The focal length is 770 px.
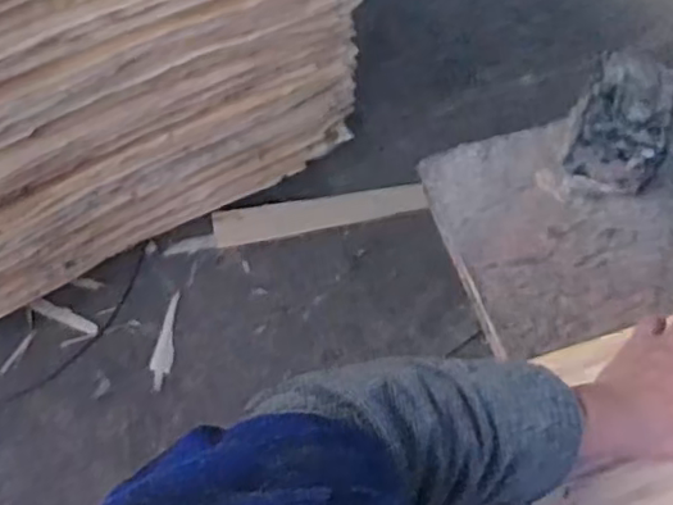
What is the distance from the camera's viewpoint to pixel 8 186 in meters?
1.10

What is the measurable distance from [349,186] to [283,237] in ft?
0.78

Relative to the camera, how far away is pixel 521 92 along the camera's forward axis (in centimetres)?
172.4

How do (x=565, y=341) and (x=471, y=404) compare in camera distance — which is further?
(x=565, y=341)

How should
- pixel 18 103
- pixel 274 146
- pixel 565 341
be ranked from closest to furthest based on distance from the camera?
pixel 565 341 → pixel 18 103 → pixel 274 146

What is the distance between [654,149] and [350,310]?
883mm

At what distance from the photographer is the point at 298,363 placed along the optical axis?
4.741 feet

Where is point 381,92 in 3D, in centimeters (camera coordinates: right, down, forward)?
(9.9, -35.5, 171.6)

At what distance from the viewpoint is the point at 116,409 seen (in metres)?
1.40

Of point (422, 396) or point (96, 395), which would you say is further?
point (96, 395)

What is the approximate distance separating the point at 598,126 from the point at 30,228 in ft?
2.94

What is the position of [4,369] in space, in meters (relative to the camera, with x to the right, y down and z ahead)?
(-0.632, 0.223, 1.431)

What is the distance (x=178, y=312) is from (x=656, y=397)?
1.13 meters

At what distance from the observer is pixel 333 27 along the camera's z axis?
4.040 ft

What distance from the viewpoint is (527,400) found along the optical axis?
0.43 meters

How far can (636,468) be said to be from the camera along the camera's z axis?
19.45 inches

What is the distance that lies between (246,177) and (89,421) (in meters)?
0.53

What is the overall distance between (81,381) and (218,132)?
1.762 ft

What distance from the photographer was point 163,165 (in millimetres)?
1264

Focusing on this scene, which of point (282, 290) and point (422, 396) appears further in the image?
point (282, 290)

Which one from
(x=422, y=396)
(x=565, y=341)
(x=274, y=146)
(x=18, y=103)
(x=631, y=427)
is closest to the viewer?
(x=422, y=396)

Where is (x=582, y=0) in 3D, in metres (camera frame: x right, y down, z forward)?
(0.571, -0.586, 1.823)

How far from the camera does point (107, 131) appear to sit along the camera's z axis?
111.8cm
